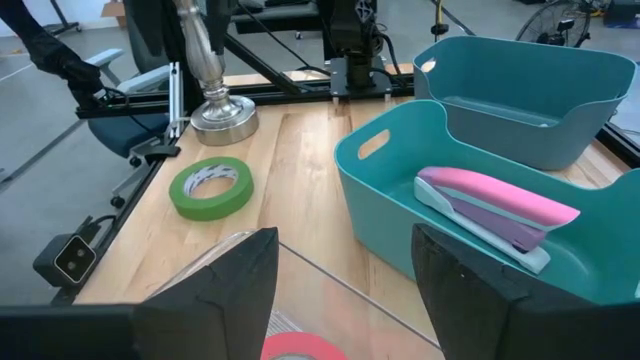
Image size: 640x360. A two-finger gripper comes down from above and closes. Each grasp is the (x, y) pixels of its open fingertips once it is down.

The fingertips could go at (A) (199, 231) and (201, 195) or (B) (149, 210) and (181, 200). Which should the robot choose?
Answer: A

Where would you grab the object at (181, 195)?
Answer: [[167, 207], [198, 196]]

